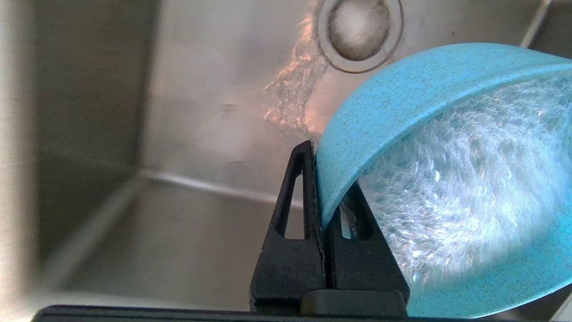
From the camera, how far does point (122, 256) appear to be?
0.28 meters

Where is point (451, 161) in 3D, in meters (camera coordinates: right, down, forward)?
(0.082, -0.002, 0.142)

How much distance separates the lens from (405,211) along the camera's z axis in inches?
6.07

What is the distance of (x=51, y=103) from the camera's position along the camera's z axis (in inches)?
7.48

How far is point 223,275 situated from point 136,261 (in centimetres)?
8.8

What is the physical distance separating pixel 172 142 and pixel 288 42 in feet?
0.66

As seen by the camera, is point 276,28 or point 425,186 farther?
point 276,28

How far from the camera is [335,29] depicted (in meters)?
0.36

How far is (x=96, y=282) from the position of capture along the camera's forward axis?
24.9cm

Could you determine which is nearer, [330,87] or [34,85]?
[34,85]

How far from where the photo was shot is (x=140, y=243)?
30.6cm

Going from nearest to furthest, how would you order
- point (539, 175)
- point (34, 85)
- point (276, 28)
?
point (539, 175) < point (34, 85) < point (276, 28)

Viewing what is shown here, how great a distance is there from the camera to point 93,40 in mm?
219

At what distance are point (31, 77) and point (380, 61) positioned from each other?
14.16 inches

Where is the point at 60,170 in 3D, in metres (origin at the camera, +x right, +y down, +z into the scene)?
(-0.172, 0.005, 0.218)

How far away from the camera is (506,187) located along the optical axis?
0.14 m

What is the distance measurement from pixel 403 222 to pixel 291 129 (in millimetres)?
267

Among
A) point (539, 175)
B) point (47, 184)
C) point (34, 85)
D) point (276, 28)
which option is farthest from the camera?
point (276, 28)

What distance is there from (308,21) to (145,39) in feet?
0.62

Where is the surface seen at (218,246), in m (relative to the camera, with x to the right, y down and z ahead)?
(-0.080, 0.098, 0.345)

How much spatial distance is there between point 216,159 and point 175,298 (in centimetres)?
19.1

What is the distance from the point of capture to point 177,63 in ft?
1.14

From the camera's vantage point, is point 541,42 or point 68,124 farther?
point 541,42
